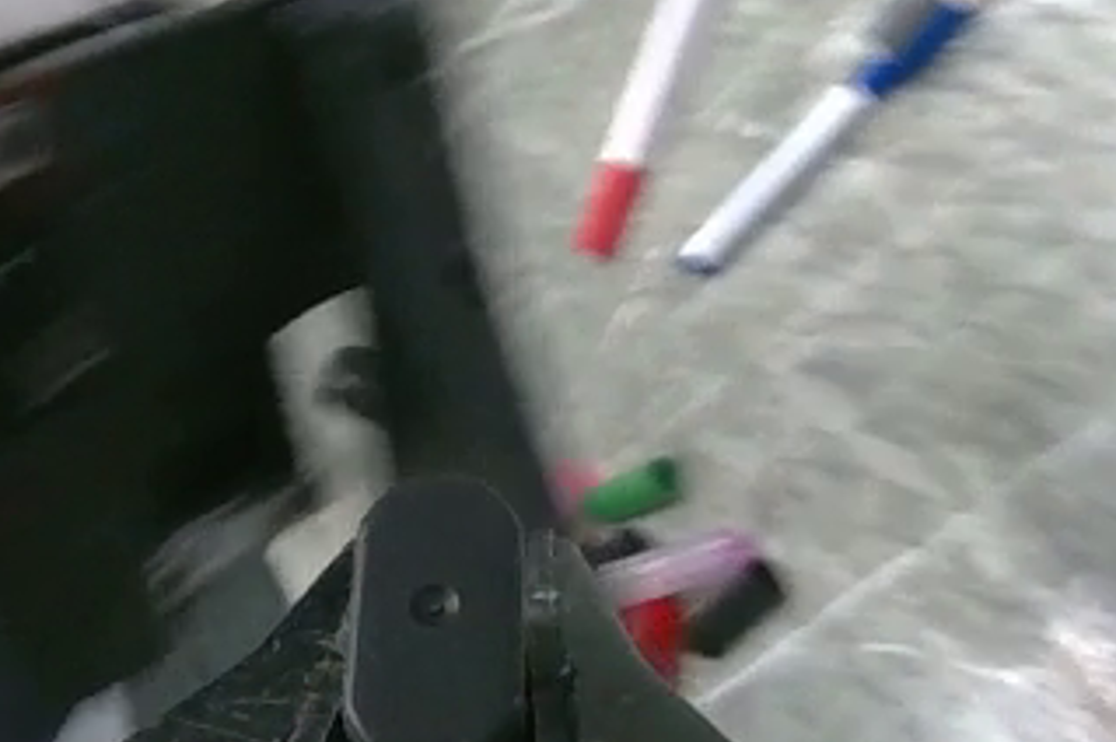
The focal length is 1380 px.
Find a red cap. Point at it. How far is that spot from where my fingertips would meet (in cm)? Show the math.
Where the fingertips would meet: at (463, 565), depth ≈ 14.9 cm
Red cap: at (613, 190), depth ≈ 43.8 cm
Ahead = object depth - fingertip depth = 43.8 - 14.9 = 28.9 cm
Right of the fingertips ≈ 3.8 cm
Down from the fingertips ≈ -8.3 cm
Distance = sqrt(ahead^2 + right^2 + down^2) = sqrt(28.9^2 + 3.8^2 + (-8.3)^2) = 30.3 cm
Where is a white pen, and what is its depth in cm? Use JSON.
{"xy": [925, 19], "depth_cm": 34.9}
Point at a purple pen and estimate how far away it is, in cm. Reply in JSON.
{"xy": [683, 568], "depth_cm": 37.1}
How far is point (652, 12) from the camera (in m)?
0.455
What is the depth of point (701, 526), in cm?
38.6
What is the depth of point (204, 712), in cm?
9.6
